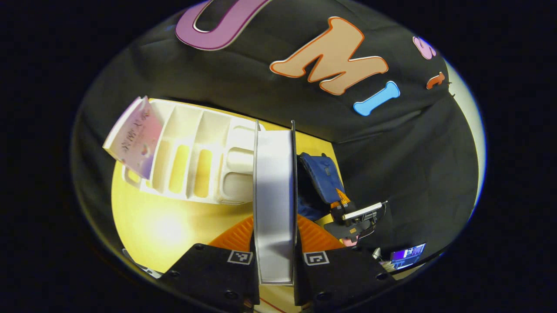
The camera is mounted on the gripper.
**distance camera the spot at pixel (x=230, y=113)
(in mm)**
529 mm.

**In terms of distance from the camera, by what margin does the spot at pixel (x=186, y=102) exceed the spot at pixel (x=263, y=241), in mm?**
301 mm.

**What distance separates the spot at pixel (x=220, y=228) from the camera, in mm?**
371 mm.

**The spot at pixel (x=323, y=88) — depth, in mm?**
405 mm.

**Which would the camera see as farther away: the spot at pixel (x=319, y=91) or the spot at pixel (x=313, y=107)?**
The spot at pixel (x=313, y=107).

